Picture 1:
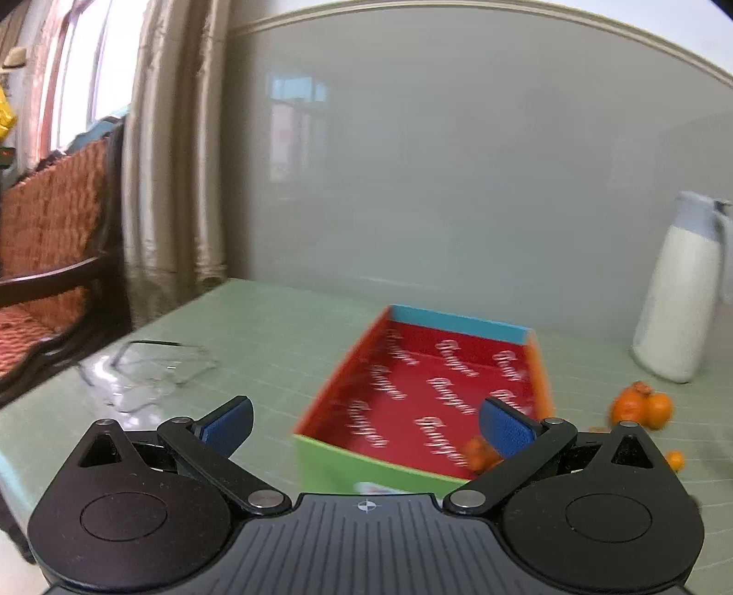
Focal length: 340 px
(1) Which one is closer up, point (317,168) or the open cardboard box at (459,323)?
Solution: open cardboard box at (459,323)
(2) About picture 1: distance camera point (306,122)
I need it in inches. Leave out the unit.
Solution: 21.6
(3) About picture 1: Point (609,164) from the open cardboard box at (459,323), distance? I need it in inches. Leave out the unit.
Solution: 14.1
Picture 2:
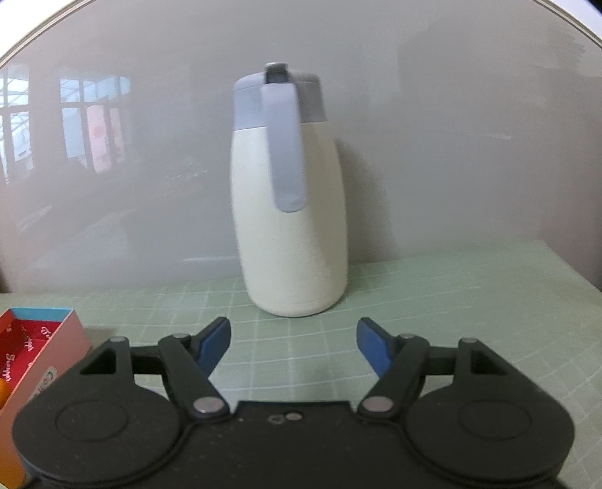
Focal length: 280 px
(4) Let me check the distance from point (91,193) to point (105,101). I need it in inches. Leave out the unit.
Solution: 6.0
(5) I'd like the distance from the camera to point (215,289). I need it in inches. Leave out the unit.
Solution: 15.4
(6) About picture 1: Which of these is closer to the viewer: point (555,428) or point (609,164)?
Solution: point (555,428)
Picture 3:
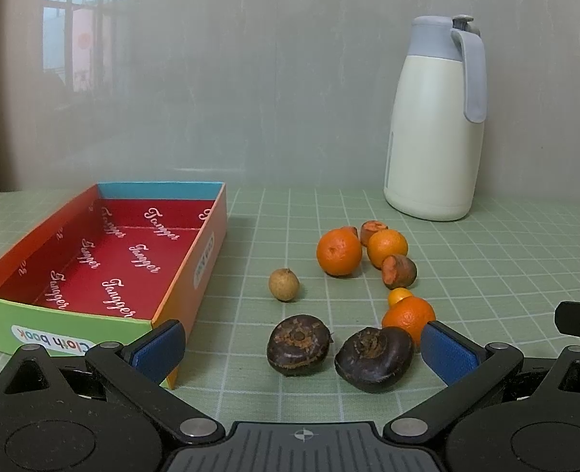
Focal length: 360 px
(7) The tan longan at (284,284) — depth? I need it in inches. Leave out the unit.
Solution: 11.2
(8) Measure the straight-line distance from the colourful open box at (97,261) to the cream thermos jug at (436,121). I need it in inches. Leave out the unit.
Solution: 16.2
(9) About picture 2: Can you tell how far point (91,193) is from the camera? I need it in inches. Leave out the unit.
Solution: 15.0
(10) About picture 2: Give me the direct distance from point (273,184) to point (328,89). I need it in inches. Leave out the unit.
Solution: 8.6
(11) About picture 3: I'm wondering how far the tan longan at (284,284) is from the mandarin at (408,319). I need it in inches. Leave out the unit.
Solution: 4.0
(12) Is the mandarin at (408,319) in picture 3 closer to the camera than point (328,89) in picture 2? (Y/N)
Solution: Y
